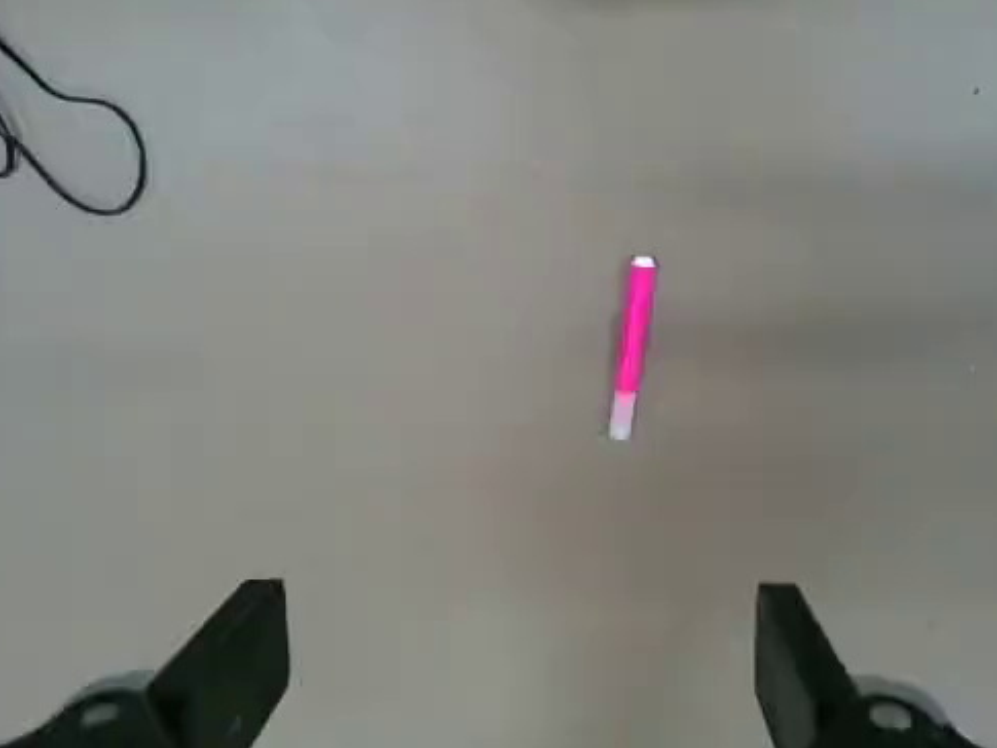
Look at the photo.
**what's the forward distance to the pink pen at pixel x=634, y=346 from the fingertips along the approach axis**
412 mm.

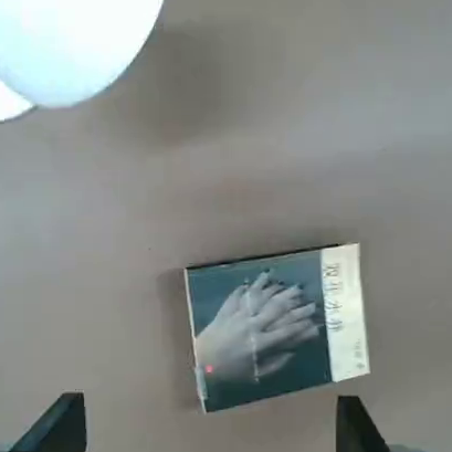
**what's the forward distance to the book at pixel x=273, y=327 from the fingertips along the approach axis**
335 mm.

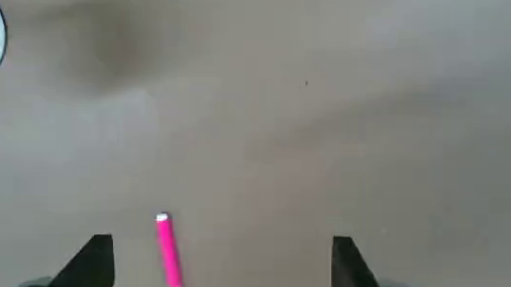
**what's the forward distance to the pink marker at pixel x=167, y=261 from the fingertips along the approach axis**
300 mm.

